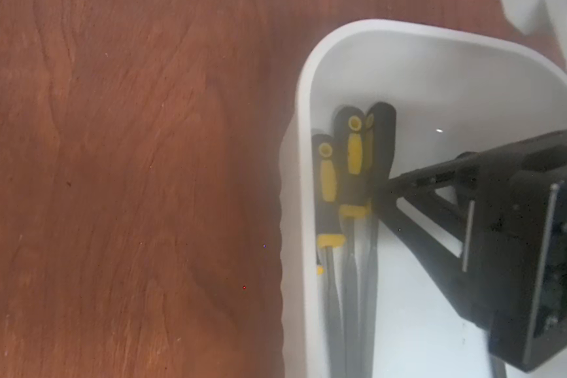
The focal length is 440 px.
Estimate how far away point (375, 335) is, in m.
0.245
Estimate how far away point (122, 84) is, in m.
0.256
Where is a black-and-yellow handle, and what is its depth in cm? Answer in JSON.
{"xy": [323, 145], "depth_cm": 26.8}
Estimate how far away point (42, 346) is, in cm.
21.3
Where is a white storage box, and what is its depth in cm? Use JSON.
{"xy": [475, 93], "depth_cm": 26.7}
